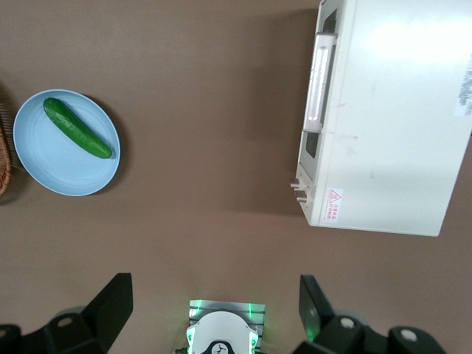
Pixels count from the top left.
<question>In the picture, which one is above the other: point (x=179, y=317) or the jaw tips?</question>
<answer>The jaw tips appear above point (x=179, y=317) in the picture.</answer>
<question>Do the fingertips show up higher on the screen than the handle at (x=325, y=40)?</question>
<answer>No.</answer>
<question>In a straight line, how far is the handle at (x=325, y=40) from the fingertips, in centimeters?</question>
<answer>Around 35.0 centimeters, I'd say.</answer>
